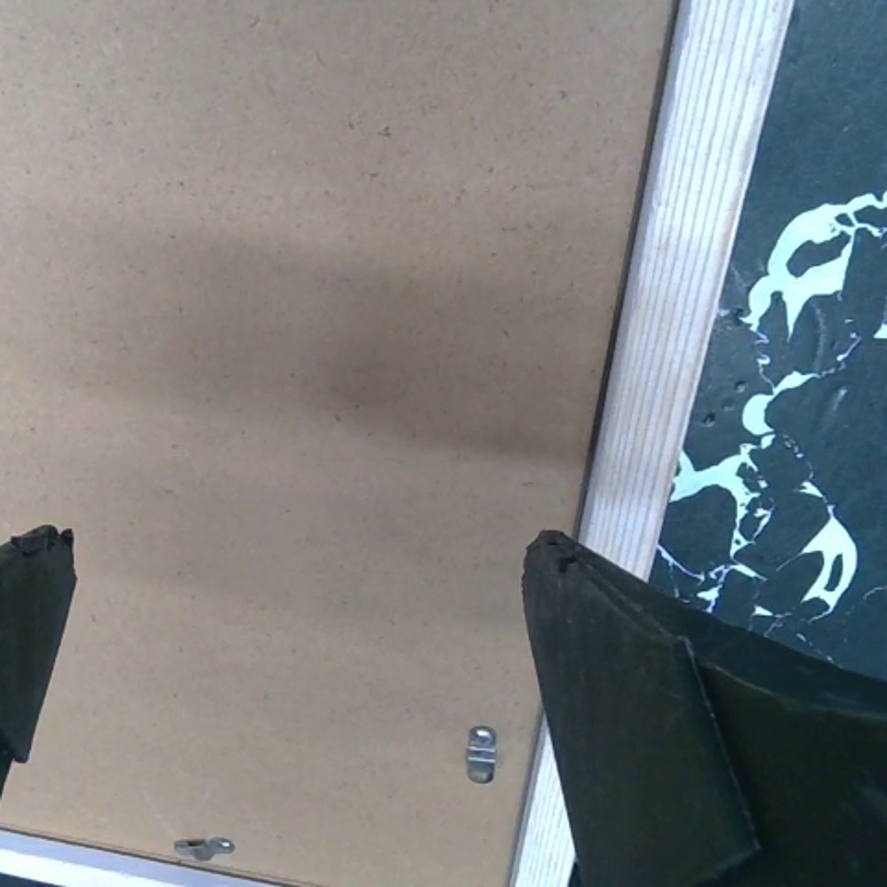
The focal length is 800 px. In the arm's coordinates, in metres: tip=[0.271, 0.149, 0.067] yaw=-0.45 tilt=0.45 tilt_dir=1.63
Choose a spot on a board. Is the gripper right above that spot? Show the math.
Board: at (180, 278)
Where the gripper would land: (348, 424)
Offset right in the picture ~ -0.040 m
Offset up in the picture ~ 0.034 m
Picture right, in the arm's axes = (cos(yaw), sin(yaw)) = (cos(-0.45), sin(-0.45)) = (0.900, -0.435)
Picture up, in the arm's axes = (-sin(yaw), cos(yaw)) = (0.435, 0.900)
Move = offset right * picture right + offset up * picture up = -0.040 * (0.900, -0.435) + 0.034 * (0.435, 0.900) = (-0.021, 0.048) m
Target = tip + move = (0.271, 0.149) + (-0.021, 0.048) = (0.250, 0.197) m
Length of the move = sqrt((-0.021)**2 + 0.048**2) = 0.052 m
Lined up (within 0.02 m)? 0.052 >= 0.02, so no
